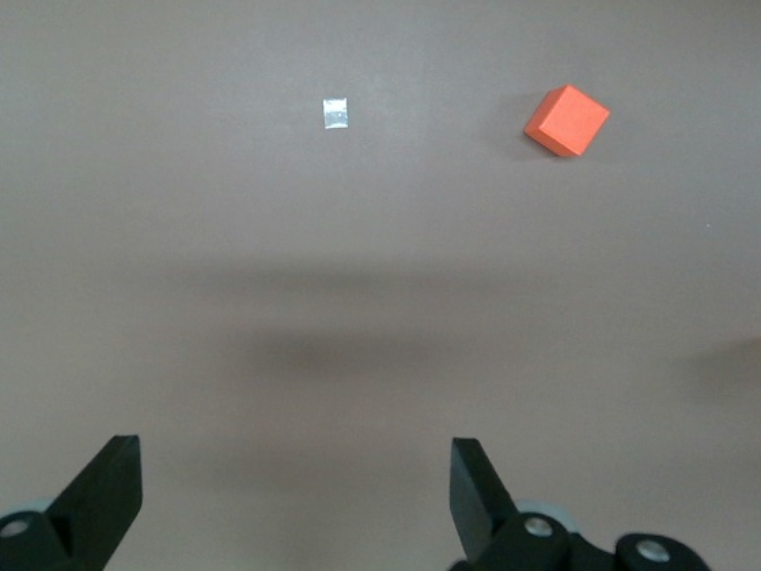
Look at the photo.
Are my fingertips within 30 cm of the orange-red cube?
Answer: nope
